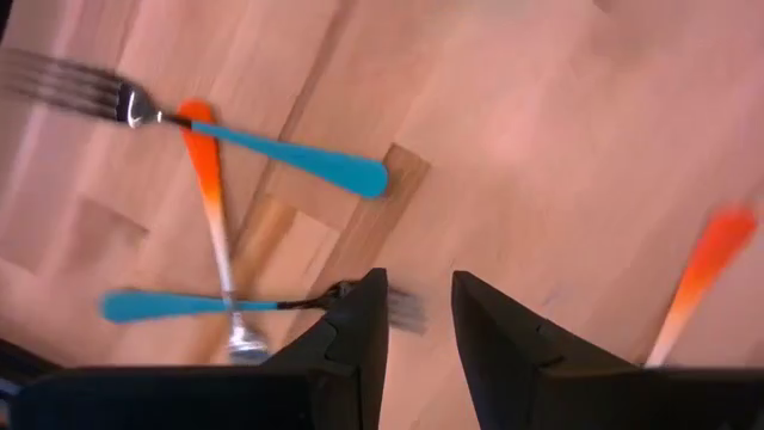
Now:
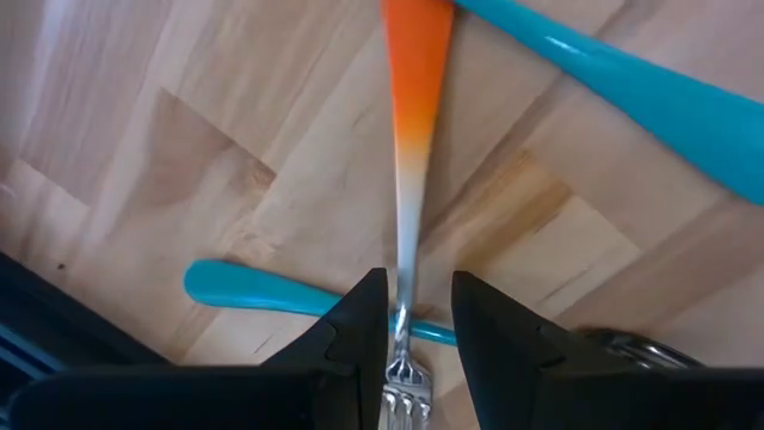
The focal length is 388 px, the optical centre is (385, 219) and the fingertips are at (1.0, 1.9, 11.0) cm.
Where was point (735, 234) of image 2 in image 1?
[374, 215]
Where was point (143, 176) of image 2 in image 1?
[71, 247]
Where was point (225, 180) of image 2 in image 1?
[120, 240]
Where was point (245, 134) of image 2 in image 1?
[131, 212]
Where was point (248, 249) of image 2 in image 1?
[139, 278]
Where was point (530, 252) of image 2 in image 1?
[288, 246]
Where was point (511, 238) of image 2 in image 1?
[276, 240]
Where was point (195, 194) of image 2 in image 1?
[102, 251]
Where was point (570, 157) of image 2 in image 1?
[288, 193]
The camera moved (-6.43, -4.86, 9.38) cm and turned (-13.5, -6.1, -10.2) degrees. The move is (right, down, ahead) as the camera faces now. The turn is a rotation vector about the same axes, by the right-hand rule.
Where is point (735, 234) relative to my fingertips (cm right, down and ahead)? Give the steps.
Match in image 1: (374, 215)
Lens distortion: small
With the camera's turn undone = (374, 215) rotated by (13.5, 6.1, 10.2) degrees = (425, 124)
Parallax in x = 425 - 735 = -310 px
Pixels from centre = 425 - 385 = 40 px
Depth = (focal length * move right - pixels from centre * move ahead) / parallax = (388 * (-6.43) - 40 * 9.38) / (-310) = (-2494.84 - 375.2) / (-310) = -2870.04 / (-310) = 9.3 cm
Right of the camera = (x - centre x) * depth / focal length = (735 - 385) * 9.3 / 388 = 8.4 cm
Down from the camera = (y - centre y) * depth / focal length = (234 - 219) * 9.3 / 388 = 0.4 cm
Offset = (right, down, depth) - fingertips = (8.4, 0.4, 9.3) - (1.0, 1.9, 11.0) = (7.4, -1.5, -1.7) cm
Would closing now pinch that exact spot? no
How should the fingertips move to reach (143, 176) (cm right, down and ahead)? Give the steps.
Match in image 1: (71, 247)
Lens distortion: small
With the camera's turn undone = (71, 247) rotated by (13.5, 6.1, 10.2) degrees = (135, 106)
Parallax in y = 106 - 176 = -70 px
Pixels from centre = 106 - 219 = -113 px
Depth = (focal length * move down - pixels from centre * move ahead) / parallax = (388 * (-4.86) - (-113) * 9.38) / (-70) = (-1885.68 - (-1059.94)) / (-70) = -825.74 / (-70) = 11.8 cm
Right of the camera = (x - centre x) * depth / focal length = (143 - 385) * 11.8 / 388 = -7.4 cm
Down from the camera = (y - centre y) * depth / focal length = (176 - 219) * 11.8 / 388 = -1.3 cm
Offset = (right, down, depth) - fingertips = (-7.4, -1.3, 11.8) - (1.0, 1.9, 11.0) = (-8.4, -3.2, 0.8) cm
Would closing now pinch that exact spot? no
